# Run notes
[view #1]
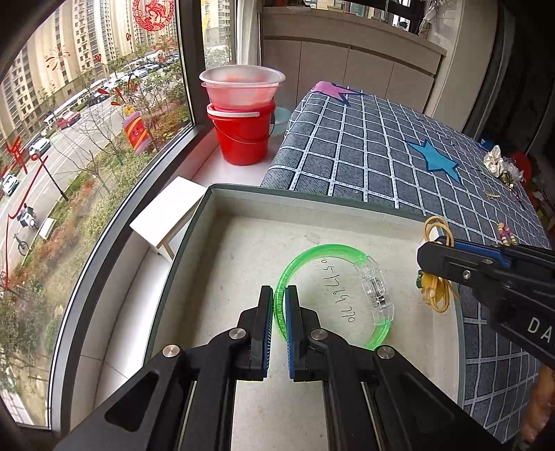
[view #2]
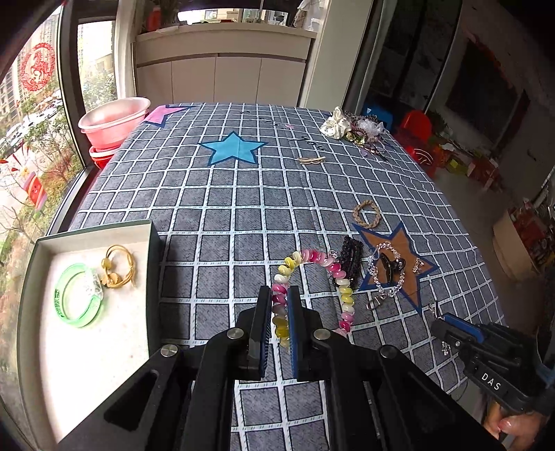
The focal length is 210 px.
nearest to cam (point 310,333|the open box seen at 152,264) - Point 310,333.
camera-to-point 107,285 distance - 0.168 meters.
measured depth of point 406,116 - 1.339 meters.
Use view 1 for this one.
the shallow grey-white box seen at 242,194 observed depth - 0.169 meters.
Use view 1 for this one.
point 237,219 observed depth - 0.185 meters.
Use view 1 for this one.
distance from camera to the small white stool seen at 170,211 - 0.653 meters.
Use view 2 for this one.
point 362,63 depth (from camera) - 0.948 meters.
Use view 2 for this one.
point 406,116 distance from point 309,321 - 1.922 meters.
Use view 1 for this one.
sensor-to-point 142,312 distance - 0.634 meters.
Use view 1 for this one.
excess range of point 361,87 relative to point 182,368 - 0.971 meters.
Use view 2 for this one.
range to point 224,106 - 0.505 meters.
